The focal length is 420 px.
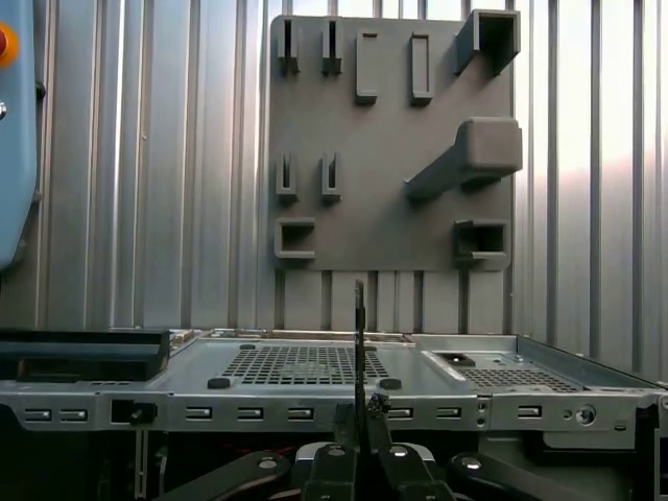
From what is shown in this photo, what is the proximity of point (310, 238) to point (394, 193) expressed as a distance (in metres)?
0.081

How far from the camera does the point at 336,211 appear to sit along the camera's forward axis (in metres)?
0.347

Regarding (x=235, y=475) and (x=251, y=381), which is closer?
(x=235, y=475)

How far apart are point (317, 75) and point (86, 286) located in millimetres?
262

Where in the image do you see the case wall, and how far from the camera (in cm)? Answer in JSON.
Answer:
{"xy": [209, 413], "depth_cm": 17.9}

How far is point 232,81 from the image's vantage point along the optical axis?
1.145ft

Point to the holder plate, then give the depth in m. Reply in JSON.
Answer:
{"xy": [390, 146], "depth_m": 0.349}

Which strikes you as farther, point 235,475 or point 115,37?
point 115,37

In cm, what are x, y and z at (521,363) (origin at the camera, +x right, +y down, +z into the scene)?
(14.1, 8.0, 30.7)

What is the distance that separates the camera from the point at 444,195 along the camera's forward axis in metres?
0.352

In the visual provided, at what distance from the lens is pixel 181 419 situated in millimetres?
178

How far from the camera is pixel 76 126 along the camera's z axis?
343 millimetres

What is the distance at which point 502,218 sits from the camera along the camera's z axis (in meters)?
0.352

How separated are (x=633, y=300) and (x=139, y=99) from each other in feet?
1.510

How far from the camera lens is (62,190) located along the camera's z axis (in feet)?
1.121

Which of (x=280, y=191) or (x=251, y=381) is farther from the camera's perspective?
(x=280, y=191)

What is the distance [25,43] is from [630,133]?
0.505m

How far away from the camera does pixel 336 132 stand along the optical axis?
347mm

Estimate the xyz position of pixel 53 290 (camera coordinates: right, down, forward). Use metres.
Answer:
(-0.231, 0.029, 0.340)
